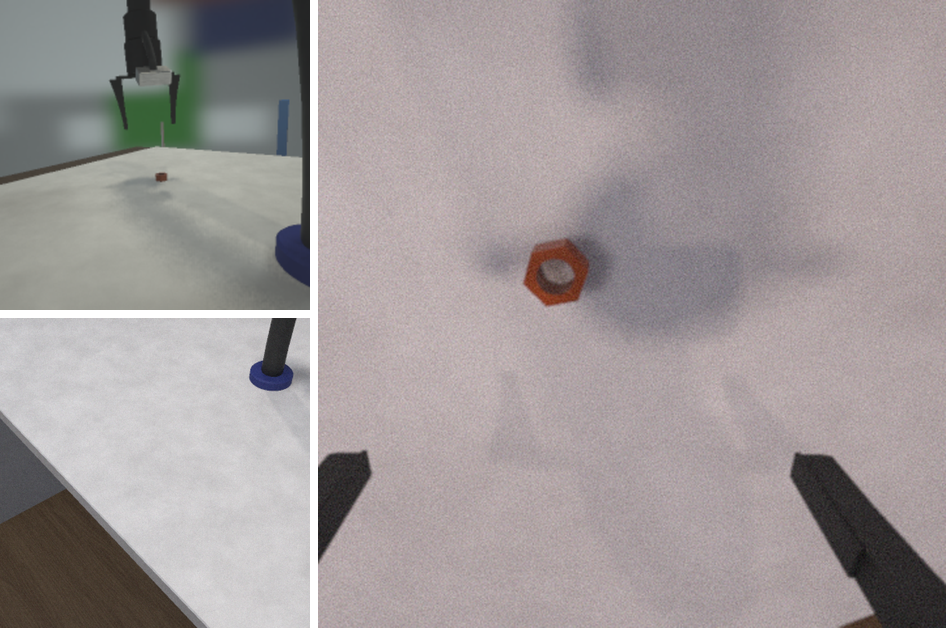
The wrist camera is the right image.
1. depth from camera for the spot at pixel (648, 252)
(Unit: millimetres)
207
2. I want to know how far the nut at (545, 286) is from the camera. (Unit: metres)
0.203
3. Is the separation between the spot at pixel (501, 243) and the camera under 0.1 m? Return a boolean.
False
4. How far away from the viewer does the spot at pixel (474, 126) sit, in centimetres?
18.1
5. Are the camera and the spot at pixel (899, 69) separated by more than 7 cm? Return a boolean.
True
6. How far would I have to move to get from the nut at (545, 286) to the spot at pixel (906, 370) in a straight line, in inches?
7.2
